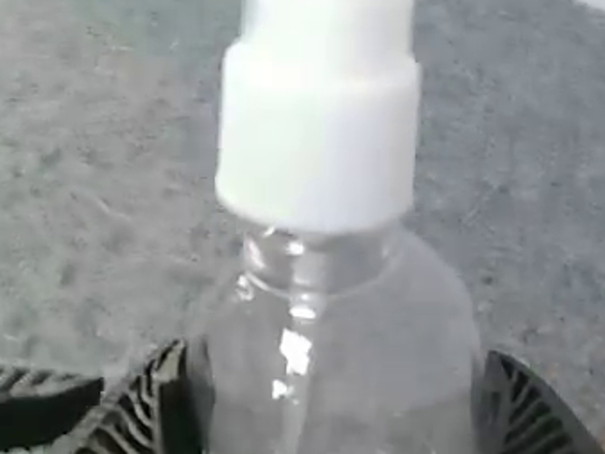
Guess how far the bottle at pixel (342, 386) is from the lens.
1) 11 cm 2) 38 cm 3) 21 cm
Answer: 1
depth from camera for pixel (102, 347)
1) 33 cm 2) 60 cm
Answer: 1
what is distance of pixel (72, 20) to the camera
1) 45 cm 2) 24 cm
Answer: 1
Can you tell how far pixel (45, 404) is from the camera?
1) 12 cm 2) 18 cm 3) 28 cm 4) 8 cm
Answer: 2
Pixel (425, 372) is how far from the camera?
1) 12 cm 2) 17 cm
Answer: 1
Now find how far pixel (102, 347) is from the bottle at pixel (342, 386).
1) 13 cm 2) 24 cm 3) 8 cm
Answer: 2
From the camera, how far is pixel (308, 140)?
1) 10 cm 2) 20 cm 3) 3 cm 4) 5 cm
Answer: 1
If I'm looking through this camera, how far away is pixel (340, 408)?
1) 6 cm 2) 23 cm 3) 12 cm
Answer: 3
